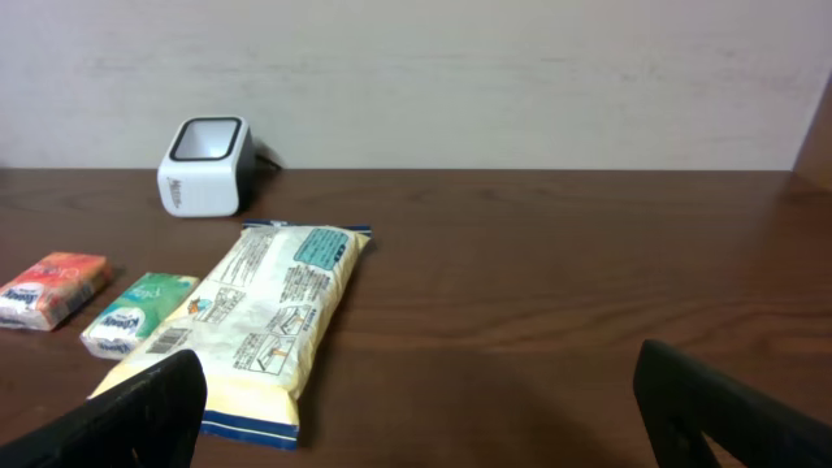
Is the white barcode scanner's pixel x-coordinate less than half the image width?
Yes
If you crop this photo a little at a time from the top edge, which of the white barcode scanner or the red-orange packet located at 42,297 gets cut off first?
The white barcode scanner
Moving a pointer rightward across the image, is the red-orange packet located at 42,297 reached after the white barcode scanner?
No
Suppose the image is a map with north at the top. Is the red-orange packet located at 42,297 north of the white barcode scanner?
No
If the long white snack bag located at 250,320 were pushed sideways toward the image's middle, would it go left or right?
Right
